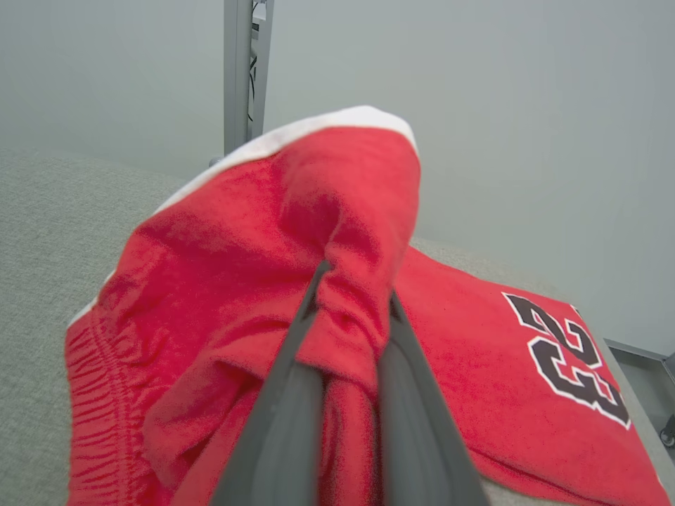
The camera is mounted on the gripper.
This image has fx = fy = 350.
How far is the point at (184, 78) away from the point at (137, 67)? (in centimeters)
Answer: About 7.3 cm apart.
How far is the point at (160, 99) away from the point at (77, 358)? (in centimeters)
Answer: About 51.2 cm apart.
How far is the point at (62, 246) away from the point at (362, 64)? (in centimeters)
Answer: About 42.9 cm apart.
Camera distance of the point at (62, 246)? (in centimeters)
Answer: Looks like 22.7 cm.
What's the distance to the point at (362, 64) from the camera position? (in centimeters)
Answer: I'd estimate 48.7 cm.
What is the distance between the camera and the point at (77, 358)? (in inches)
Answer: Close to 6.5 in.
